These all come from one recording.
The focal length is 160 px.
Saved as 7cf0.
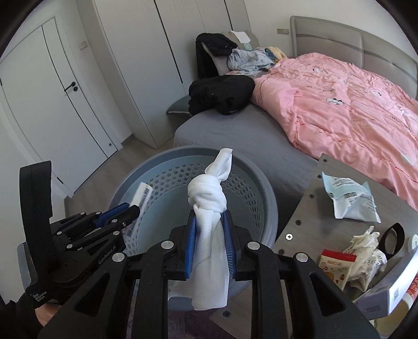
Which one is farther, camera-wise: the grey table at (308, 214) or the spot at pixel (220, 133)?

The spot at pixel (220, 133).

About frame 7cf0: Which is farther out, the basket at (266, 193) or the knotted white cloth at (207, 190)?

The basket.

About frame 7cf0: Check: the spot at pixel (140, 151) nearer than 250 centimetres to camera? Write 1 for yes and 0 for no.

1

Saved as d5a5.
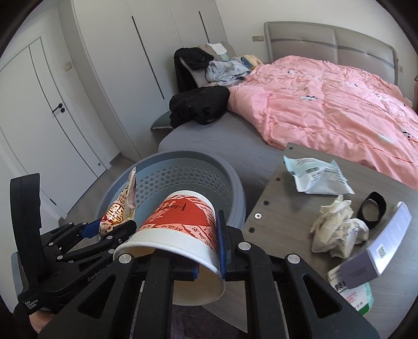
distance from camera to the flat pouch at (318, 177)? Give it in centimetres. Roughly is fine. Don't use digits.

Eighteen centimetres.

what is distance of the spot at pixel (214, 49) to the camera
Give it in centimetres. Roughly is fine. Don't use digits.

One hundred forty-three centimetres.

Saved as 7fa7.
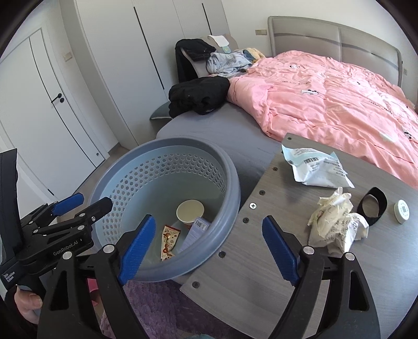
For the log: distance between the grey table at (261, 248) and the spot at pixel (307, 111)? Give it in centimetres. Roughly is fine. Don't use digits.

Fifty-six centimetres.

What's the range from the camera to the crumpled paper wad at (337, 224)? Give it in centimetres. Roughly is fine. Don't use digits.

Twelve centimetres.

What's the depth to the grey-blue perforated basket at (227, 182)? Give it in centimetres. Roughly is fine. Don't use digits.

Twenty centimetres.

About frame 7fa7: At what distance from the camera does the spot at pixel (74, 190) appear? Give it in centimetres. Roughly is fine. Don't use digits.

One hundred forty centimetres.

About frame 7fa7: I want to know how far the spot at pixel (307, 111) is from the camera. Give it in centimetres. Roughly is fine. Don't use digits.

Forty-nine centimetres.

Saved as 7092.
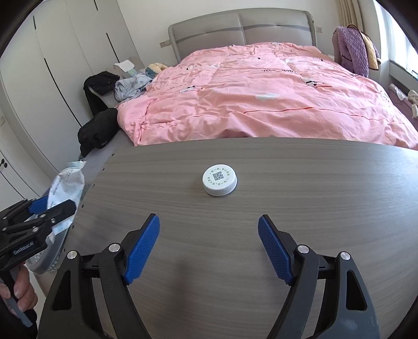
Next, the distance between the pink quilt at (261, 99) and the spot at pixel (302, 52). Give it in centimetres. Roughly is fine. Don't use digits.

One hundred thirty-three centimetres.

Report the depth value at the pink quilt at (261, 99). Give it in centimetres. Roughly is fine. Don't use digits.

Forty-four centimetres.

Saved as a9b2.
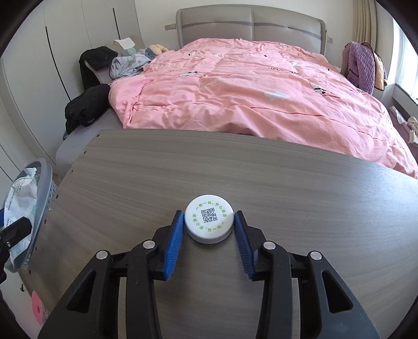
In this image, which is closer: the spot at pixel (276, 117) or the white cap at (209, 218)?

The white cap at (209, 218).

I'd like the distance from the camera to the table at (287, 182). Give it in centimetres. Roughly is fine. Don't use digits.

Fifteen centimetres.

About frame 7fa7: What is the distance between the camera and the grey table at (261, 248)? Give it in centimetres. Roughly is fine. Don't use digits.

Sixteen centimetres.

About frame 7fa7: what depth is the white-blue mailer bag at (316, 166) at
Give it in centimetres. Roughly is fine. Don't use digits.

Seventeen centimetres.

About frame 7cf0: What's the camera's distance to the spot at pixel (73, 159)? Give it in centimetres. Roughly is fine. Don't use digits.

One hundred twenty-nine centimetres.

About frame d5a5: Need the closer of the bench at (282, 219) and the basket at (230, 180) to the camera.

The bench.

